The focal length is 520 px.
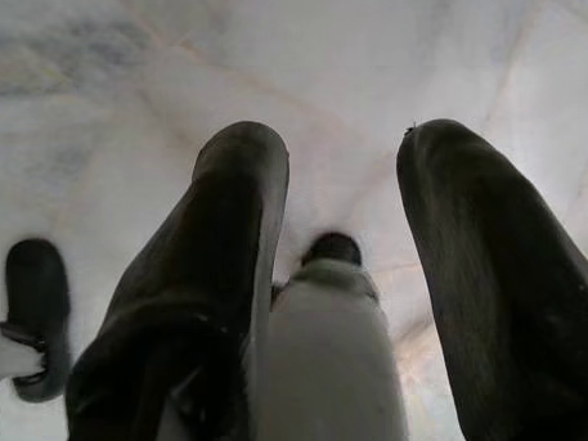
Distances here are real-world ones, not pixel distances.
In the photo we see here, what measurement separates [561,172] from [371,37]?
28.3 cm

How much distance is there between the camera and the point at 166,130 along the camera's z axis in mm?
607

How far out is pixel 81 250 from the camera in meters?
0.62

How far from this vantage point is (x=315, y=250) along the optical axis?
61.1cm

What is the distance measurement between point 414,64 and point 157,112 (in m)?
0.30

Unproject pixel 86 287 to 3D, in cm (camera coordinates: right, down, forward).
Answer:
(-24.3, 7.9, 62.7)

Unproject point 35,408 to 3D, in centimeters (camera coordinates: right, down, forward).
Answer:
(-30.8, 22.4, 64.3)

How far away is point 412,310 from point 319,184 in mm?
190

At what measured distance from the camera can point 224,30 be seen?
0.59 metres

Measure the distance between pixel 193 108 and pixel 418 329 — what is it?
0.38 m

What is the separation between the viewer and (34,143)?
0.61 m

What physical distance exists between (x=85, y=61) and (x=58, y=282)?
0.26 metres

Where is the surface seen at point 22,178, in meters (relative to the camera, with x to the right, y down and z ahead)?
(-0.314, -0.050, 0.616)

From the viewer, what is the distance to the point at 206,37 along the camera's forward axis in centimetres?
59.5

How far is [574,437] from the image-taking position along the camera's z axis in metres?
0.07

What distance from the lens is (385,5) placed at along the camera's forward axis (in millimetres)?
586

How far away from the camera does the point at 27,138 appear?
61.2 centimetres

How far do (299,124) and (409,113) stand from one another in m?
0.13
